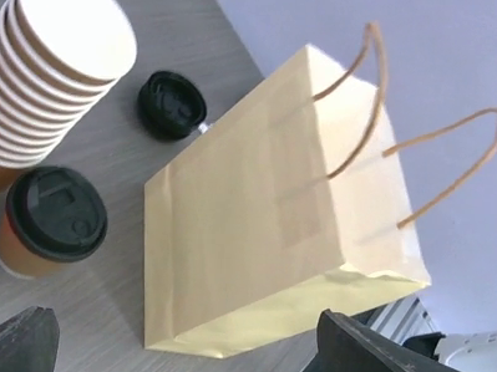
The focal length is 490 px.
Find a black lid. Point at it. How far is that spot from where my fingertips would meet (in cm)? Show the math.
Where the fingertips would meet: pixel (185, 316), depth: about 14.9 cm
Black lid: pixel (55, 209), depth: about 40.6 cm
Forward = object depth - fingertip depth = 40.6 - 14.9 = 25.7 cm
Right of the fingertips: about -11.4 cm
Down from the fingertips: about -5.7 cm
Distance = sqrt(forward^2 + right^2 + down^2) = sqrt(25.7^2 + (-11.4)^2 + (-5.7)^2) = 28.7 cm
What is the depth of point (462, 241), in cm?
84.1
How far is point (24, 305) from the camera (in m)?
0.466
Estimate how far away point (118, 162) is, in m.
0.604
